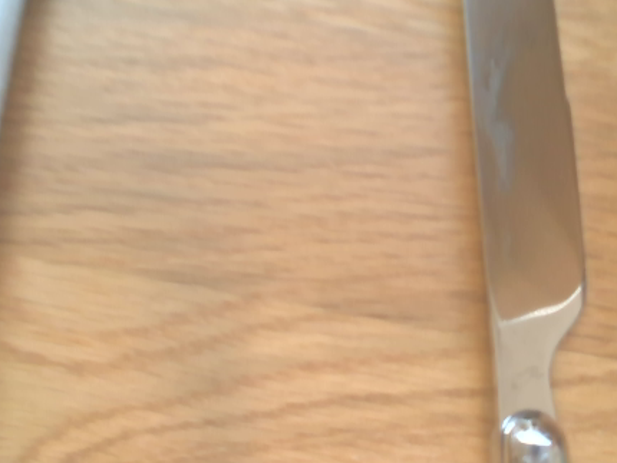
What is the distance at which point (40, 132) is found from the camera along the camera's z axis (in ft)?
0.487

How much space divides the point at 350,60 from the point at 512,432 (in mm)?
68

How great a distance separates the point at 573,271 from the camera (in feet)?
0.486

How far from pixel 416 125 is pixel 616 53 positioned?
0.036 meters

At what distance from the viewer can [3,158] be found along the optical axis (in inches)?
5.83

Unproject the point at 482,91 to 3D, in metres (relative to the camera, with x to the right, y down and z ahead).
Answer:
(0.029, -0.024, 0.149)

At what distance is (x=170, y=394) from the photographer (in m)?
0.147

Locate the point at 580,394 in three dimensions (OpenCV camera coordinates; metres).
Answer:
(0.046, 0.028, 0.148)

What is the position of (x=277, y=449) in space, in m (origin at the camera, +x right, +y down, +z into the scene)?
(-0.005, 0.037, 0.147)

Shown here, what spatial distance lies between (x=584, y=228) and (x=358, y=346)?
4.3 centimetres

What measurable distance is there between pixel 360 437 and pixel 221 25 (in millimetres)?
74

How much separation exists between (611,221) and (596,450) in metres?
0.039

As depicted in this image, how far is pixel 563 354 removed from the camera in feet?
0.487

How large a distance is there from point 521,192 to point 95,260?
0.073m

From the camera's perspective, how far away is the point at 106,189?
0.148 metres

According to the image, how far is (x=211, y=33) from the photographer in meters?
0.150

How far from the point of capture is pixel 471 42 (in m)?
0.150

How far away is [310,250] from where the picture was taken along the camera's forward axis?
148 mm
